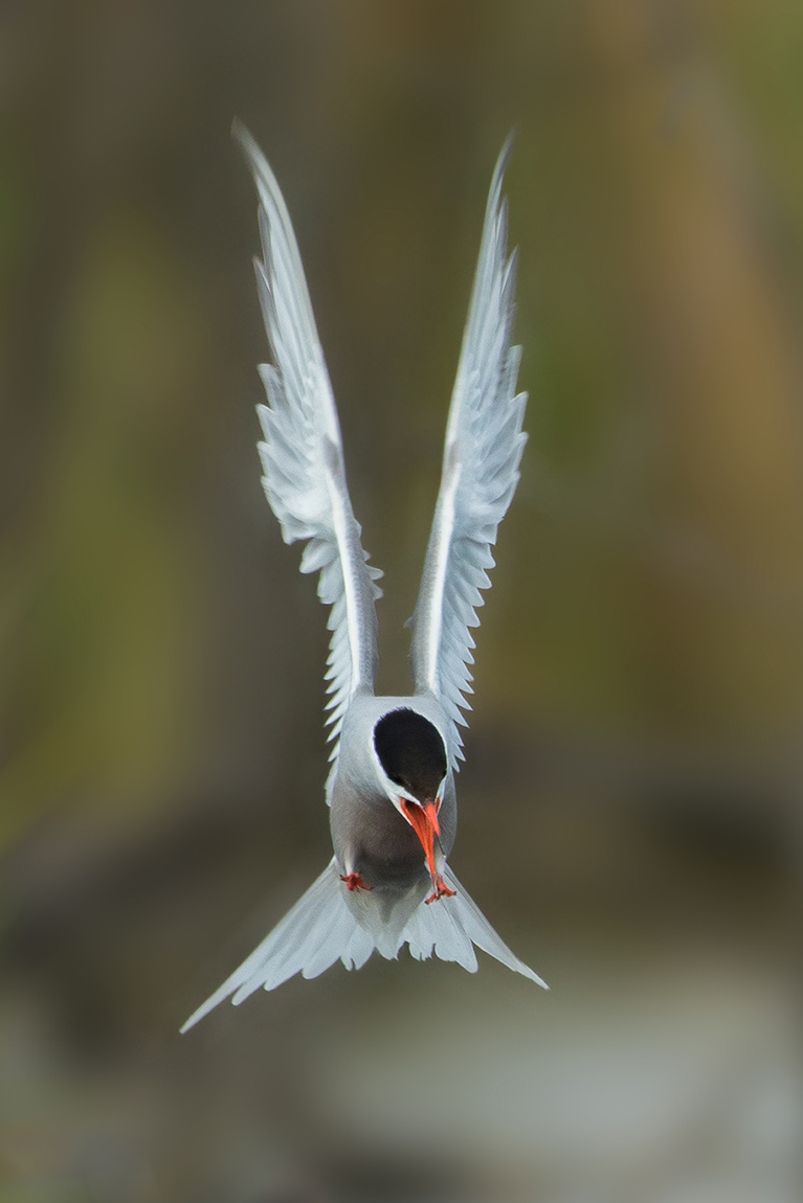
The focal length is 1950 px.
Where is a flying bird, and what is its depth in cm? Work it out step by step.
Position in the image: (456, 563)
Edges: (384, 953), (507, 144)
Size in pixels = √((507 − 384)² + (953 − 144)²) = 818 px
Real size ≈ 40.0 cm
Distance from the camera = focal length × real size / size in pixels = 1950 × 40.0 / 818 = 95.4 cm
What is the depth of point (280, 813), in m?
1.22
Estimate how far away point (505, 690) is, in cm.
121.1
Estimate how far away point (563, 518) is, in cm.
122.8
